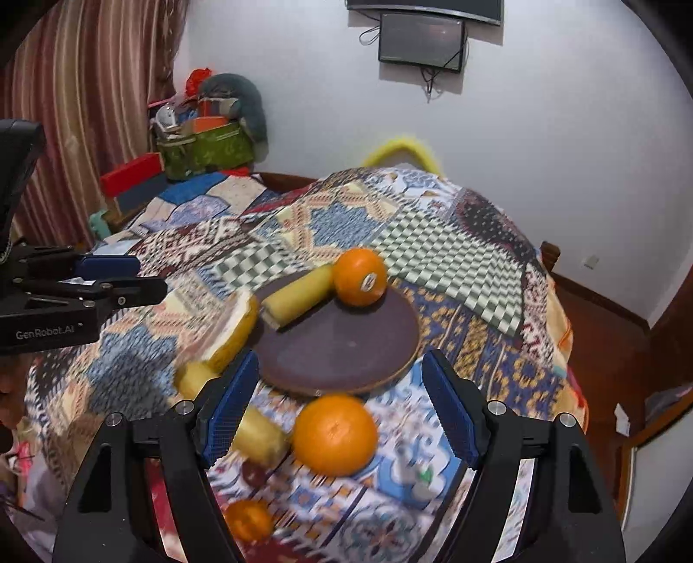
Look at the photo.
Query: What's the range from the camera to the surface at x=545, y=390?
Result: 21.9 cm.
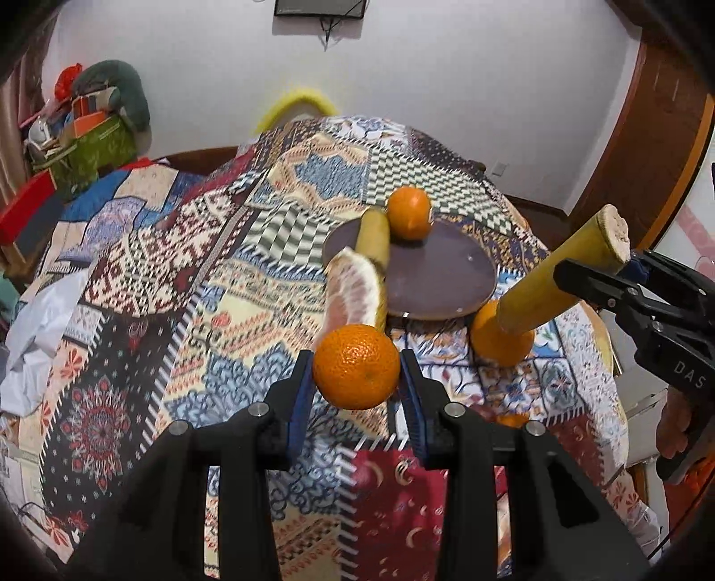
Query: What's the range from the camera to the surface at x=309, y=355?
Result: 11.0 cm.
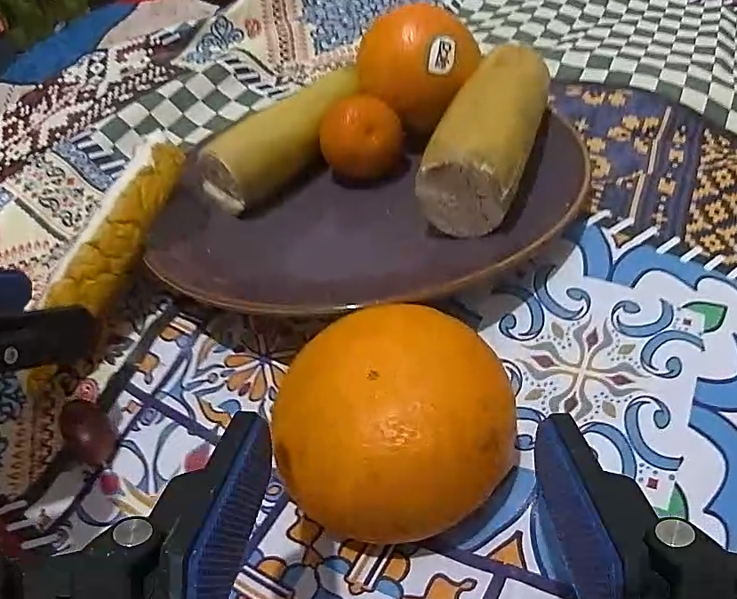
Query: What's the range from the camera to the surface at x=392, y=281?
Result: 18.3 cm.
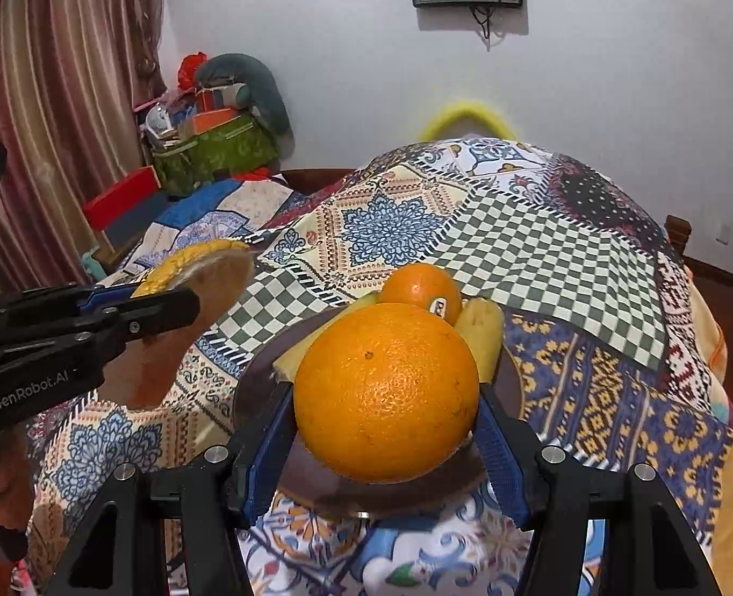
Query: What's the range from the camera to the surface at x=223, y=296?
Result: 16.5 cm.
